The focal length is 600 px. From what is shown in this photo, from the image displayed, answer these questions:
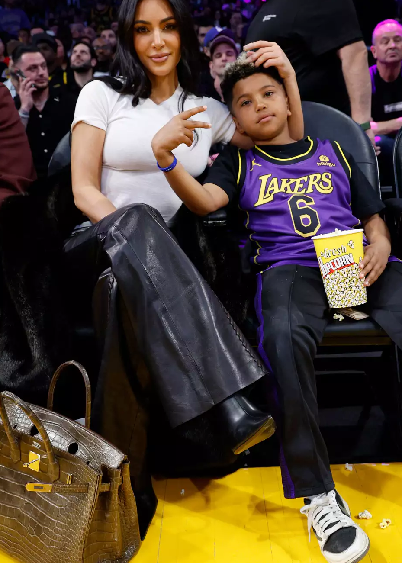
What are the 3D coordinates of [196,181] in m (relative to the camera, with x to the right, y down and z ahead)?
(-0.01, -0.29, 1.72)

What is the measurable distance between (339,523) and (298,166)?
1011 millimetres

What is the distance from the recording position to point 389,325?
155cm

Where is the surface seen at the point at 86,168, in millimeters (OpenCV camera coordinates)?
(-346, -343, 1807)

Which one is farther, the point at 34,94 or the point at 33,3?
the point at 33,3

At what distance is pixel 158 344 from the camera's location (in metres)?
1.38

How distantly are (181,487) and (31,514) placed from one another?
19.1 inches

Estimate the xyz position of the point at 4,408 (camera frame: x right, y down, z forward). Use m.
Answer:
(-0.46, 0.30, 1.40)

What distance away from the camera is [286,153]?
6.09 ft

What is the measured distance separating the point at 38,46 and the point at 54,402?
12.3 feet

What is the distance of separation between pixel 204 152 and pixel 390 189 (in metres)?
1.02

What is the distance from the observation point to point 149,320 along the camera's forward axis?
1385 mm

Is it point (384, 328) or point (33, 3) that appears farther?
point (33, 3)

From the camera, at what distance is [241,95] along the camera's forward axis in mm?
1847

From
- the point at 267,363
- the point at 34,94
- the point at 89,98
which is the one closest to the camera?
the point at 267,363

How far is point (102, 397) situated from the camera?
145 centimetres

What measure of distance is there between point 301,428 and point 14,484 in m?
0.68

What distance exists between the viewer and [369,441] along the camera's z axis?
190 centimetres

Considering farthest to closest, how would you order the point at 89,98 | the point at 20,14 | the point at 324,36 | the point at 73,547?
the point at 20,14 → the point at 324,36 → the point at 89,98 → the point at 73,547

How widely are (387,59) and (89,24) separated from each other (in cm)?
484

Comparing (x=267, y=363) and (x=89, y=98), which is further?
(x=89, y=98)

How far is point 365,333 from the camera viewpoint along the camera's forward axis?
158cm

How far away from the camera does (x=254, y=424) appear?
1313mm
